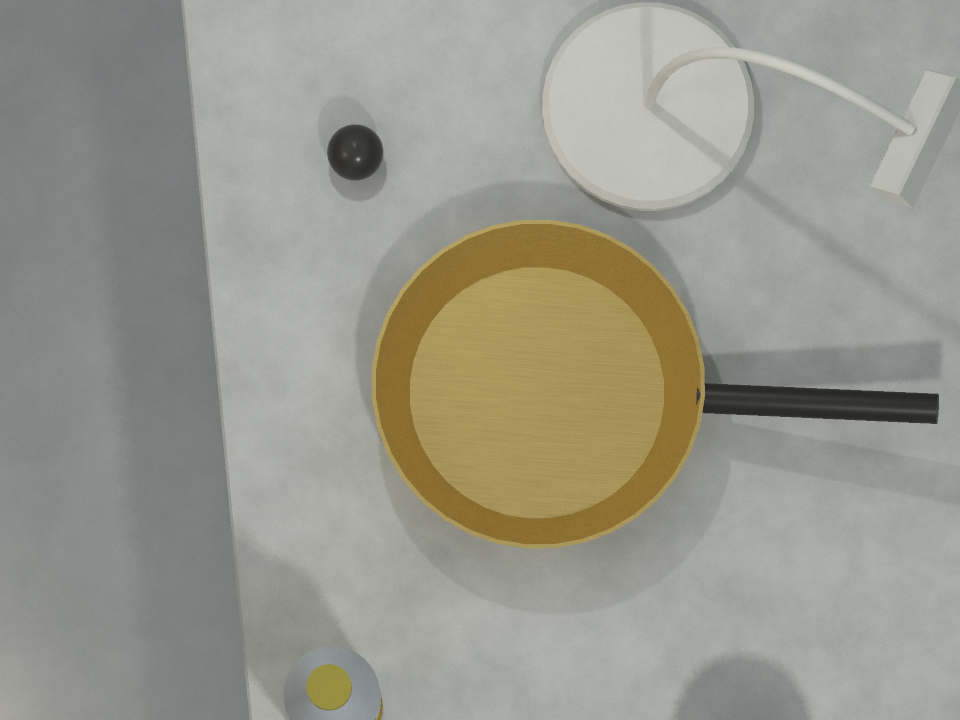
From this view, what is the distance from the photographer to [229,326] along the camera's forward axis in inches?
109.56

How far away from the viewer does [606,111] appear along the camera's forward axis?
9.168 feet

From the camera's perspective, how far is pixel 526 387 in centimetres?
277.3

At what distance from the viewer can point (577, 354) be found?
277.7 cm

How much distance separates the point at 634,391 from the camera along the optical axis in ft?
9.098

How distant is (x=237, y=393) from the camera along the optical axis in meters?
2.774

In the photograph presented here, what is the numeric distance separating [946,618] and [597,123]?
1.448 ft

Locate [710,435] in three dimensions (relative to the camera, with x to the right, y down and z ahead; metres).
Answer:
(0.168, 0.055, 2.772)

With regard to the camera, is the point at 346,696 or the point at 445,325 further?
the point at 445,325

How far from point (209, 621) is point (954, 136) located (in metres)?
1.092

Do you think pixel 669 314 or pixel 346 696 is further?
pixel 669 314

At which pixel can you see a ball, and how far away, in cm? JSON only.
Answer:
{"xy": [355, 152], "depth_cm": 276.4}

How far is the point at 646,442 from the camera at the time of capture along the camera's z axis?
2.767 meters

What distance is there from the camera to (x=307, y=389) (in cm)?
277.5

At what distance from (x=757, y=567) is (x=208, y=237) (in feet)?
1.537

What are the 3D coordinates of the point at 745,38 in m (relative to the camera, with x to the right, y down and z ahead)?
(0.197, -0.239, 2.823)

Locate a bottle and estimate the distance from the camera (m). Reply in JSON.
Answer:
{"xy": [332, 687], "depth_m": 2.534}

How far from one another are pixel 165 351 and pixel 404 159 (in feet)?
2.965
